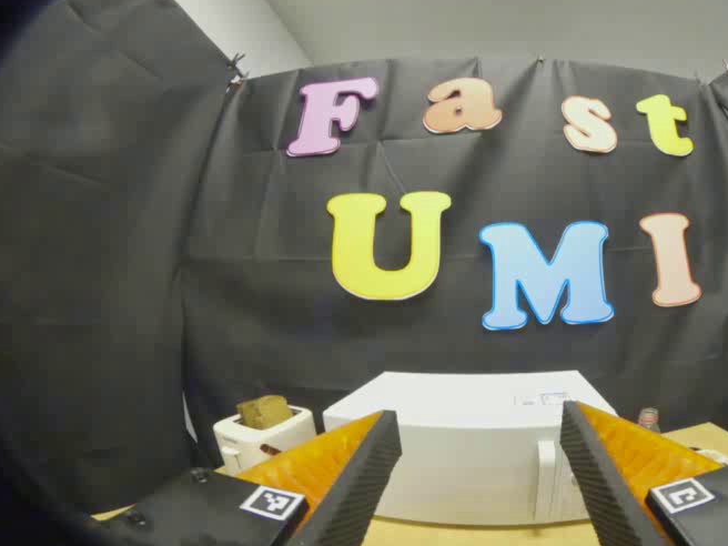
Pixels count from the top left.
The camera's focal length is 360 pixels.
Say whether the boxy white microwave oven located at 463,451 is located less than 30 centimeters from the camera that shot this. No
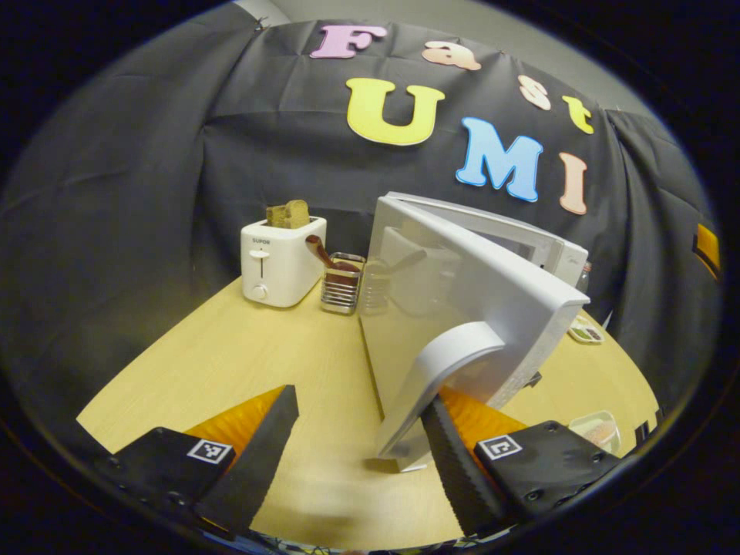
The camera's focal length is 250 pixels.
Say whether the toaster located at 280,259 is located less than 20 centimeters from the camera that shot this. No
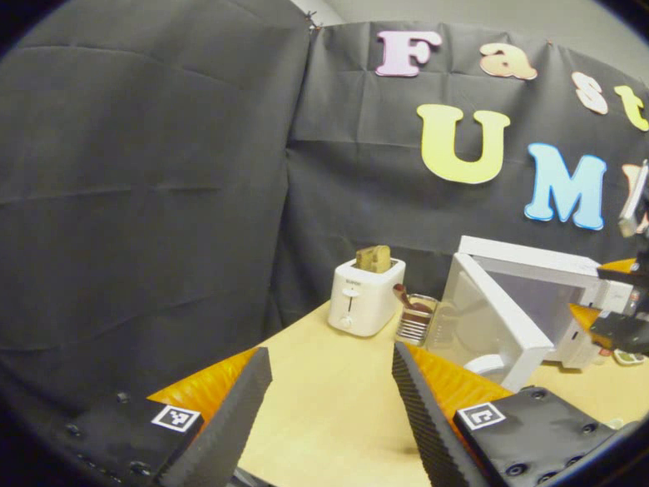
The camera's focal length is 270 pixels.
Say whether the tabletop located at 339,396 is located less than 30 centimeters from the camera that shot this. No
